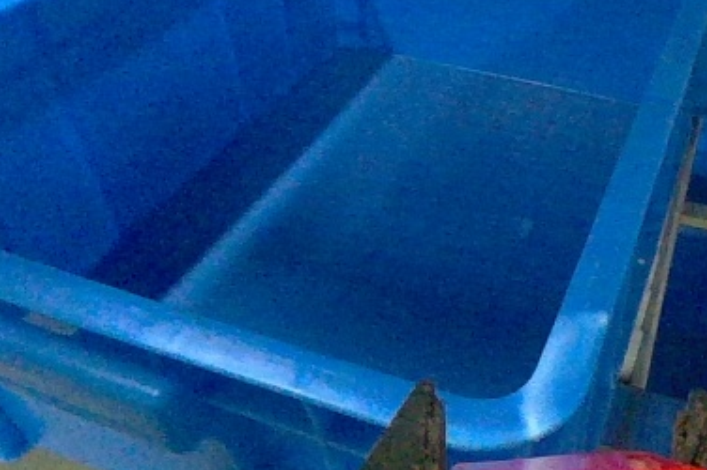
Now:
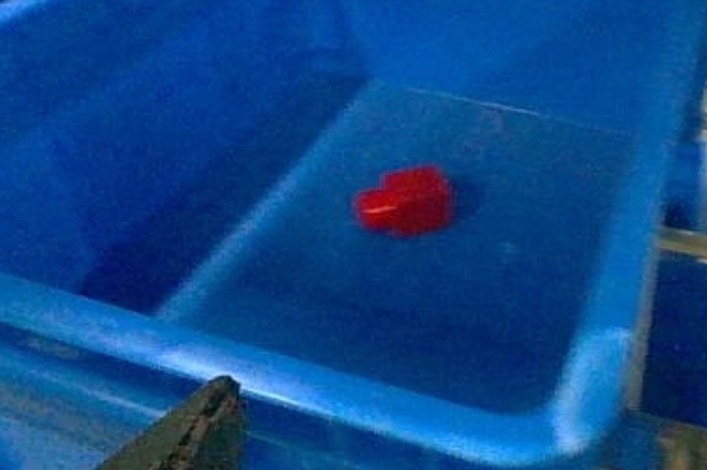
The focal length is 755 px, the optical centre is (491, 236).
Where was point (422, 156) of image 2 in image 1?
[442, 132]
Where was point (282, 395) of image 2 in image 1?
[258, 375]
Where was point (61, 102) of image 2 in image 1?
[80, 80]
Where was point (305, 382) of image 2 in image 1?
[281, 363]
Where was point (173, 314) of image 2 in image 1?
[188, 290]
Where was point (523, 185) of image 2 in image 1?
[542, 160]
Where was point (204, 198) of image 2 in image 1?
[226, 173]
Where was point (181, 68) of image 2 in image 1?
[201, 45]
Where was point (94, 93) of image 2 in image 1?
[114, 70]
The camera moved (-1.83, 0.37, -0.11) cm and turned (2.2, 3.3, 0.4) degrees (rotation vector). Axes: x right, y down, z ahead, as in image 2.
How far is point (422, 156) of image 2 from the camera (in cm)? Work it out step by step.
In image 1: (442, 132)
Lens distortion: small
Corrected for the turn = (442, 132) rotated by (-2.2, -3.3, -0.4) degrees = (398, 161)
Disparity in x = 398 − 422 = -24 px
Pixels from centre = 398 − 491 = -93 px
Depth = (focal length × move right − pixels from centre × move ahead) / disparity = (755 × (-1.83) − (-93) × (-0.11)) / (-24) = (-1381.65 − 10.23) / (-24) = -1391.88 / (-24) = 58.0 cm
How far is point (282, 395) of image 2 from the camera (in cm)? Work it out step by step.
In image 1: (258, 375)
Lens distortion: small
Corrected for the turn = (258, 375) rotated by (-2.2, -3.3, -0.4) degrees = (208, 410)
Disparity in x = 208 − 282 = -74 px
Pixels from centre = 208 − 491 = -283 px
Depth = (focal length × move right − pixels from centre × move ahead) / disparity = (755 × (-1.83) − (-283) × (-0.11)) / (-74) = (-1381.65 − 31.13) / (-74) = -1412.78 / (-74) = 19.1 cm
